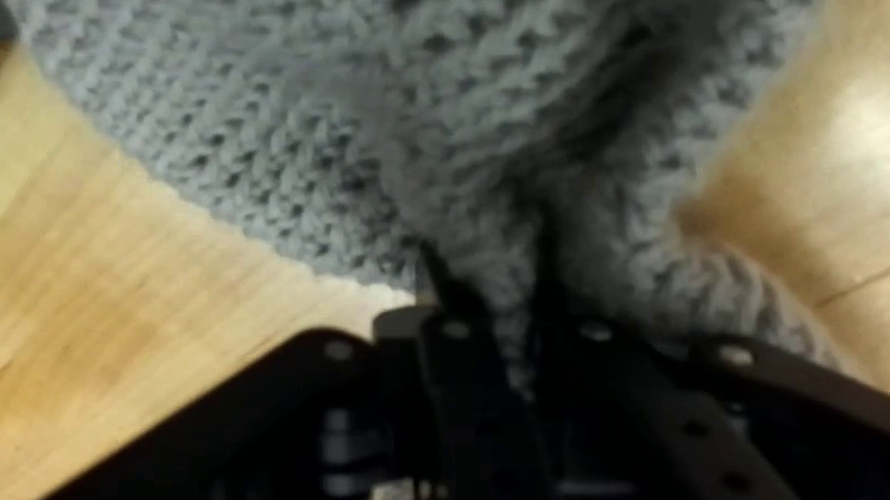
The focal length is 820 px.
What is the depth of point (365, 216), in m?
0.16
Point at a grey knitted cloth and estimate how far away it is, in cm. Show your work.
Position in the image: (418, 18)
Edge pixels: (60, 87), (766, 87)
Span in pixels = 766 − 60 = 706 px
Real span ≈ 12.6 cm
Depth = focal length × real span / span in pixels = 820 × 12.6 / 706 = 14.6 cm
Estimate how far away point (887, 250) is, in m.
0.15
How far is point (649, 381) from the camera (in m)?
0.11
